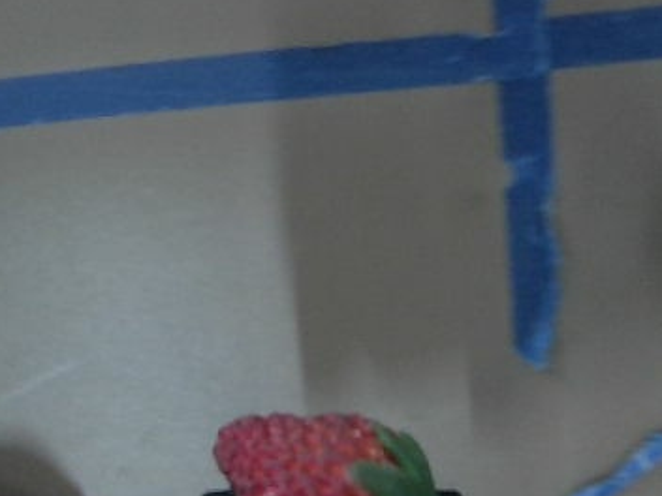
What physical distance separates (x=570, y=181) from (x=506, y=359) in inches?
1.51

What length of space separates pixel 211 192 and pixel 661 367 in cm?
9.7

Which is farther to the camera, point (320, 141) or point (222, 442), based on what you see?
point (320, 141)

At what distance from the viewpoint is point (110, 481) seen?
0.192 metres

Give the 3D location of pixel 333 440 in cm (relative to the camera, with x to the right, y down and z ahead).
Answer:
(0.0, 3.0, 13.6)

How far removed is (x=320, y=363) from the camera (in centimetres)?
18.3

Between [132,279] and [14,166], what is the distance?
0.034 m

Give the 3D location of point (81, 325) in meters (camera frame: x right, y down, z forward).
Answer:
(-0.053, 0.017, 0.184)

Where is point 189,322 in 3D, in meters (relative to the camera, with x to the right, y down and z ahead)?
(-0.030, 0.016, 0.183)

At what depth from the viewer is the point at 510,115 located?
6.74 inches

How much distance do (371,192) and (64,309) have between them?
0.070m

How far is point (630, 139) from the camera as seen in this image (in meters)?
0.171

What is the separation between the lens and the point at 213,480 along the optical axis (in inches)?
7.49

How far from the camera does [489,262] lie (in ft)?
0.582

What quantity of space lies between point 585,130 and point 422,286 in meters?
0.044

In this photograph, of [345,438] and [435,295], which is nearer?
[345,438]

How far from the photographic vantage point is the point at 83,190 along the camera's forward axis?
0.177 meters

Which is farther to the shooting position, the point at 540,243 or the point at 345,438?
the point at 540,243

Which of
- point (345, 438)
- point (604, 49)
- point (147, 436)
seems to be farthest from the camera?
point (147, 436)

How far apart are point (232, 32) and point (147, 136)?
0.088 feet

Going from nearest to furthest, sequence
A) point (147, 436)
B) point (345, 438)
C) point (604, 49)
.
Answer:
point (345, 438) → point (604, 49) → point (147, 436)

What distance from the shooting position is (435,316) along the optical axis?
180mm

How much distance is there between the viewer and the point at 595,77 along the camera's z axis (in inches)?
6.66
